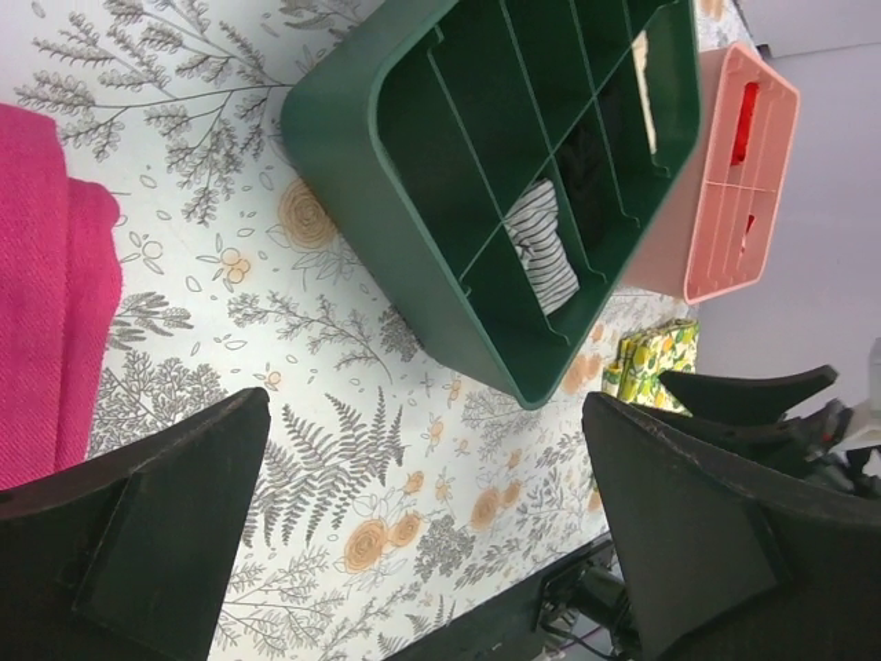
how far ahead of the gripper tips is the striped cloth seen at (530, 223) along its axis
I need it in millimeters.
188
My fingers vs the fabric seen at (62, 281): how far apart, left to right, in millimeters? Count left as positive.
120
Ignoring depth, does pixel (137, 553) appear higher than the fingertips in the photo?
no
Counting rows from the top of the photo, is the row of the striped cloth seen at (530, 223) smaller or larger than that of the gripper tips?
smaller
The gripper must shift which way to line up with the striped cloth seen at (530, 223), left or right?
right
